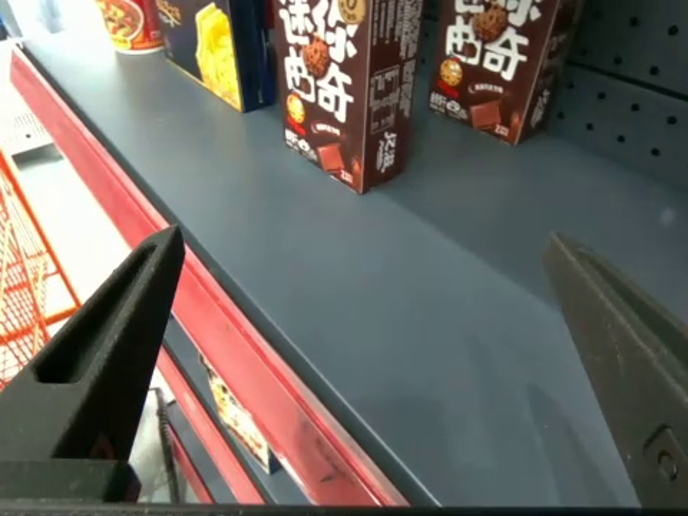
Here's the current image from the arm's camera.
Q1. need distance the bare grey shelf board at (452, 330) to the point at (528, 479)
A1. It comes to 8.3 cm.

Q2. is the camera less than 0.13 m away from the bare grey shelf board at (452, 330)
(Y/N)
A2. N

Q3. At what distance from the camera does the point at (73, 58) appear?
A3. Close to 52.8 cm.

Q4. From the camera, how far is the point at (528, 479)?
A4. 21.0 cm or so.

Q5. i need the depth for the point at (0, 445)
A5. Looks like 6.5 cm.

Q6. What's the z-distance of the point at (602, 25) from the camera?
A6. 34.8 cm or so.

